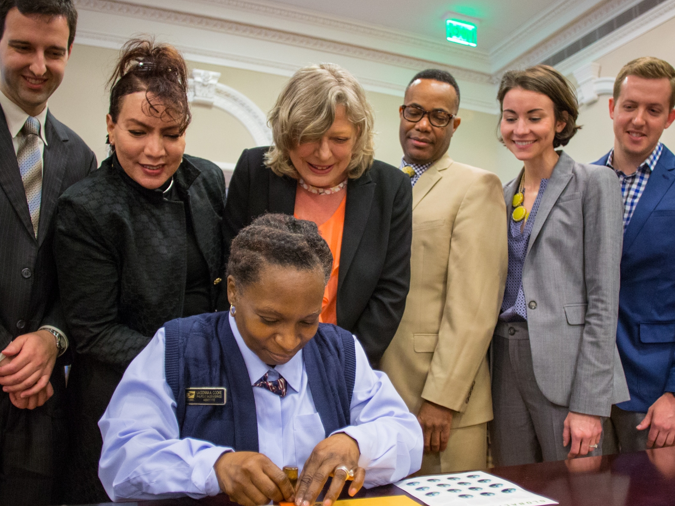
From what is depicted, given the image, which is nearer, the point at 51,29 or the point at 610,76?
the point at 51,29

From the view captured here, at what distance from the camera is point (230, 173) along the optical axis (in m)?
6.32

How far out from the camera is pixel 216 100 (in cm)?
633

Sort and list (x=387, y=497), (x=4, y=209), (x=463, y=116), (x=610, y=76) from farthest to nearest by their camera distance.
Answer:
(x=463, y=116) > (x=610, y=76) > (x=4, y=209) > (x=387, y=497)

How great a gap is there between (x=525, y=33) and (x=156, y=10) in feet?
12.0

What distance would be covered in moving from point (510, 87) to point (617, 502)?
1.47 meters

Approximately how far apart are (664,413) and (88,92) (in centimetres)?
552

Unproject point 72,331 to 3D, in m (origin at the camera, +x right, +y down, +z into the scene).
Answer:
(-0.69, 0.21, 1.71)

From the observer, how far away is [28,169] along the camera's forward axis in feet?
6.38

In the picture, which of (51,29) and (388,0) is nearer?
(51,29)

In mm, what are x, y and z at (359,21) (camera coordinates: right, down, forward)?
(230, -2380, 6674)

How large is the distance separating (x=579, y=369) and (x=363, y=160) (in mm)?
899

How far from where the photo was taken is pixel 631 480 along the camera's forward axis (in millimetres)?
1300

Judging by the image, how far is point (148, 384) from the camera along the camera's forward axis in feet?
4.32

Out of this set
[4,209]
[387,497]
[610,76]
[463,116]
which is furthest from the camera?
[463,116]

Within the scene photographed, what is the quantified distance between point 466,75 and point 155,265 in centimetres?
628

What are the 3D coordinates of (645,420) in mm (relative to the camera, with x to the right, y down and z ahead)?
(942, 513, 1887)

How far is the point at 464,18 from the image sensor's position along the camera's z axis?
21.1ft

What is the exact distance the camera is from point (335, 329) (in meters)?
1.57

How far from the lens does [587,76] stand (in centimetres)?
592

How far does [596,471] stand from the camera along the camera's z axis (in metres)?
1.37

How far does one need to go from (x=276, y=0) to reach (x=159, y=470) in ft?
19.4

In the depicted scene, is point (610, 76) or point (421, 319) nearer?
point (421, 319)
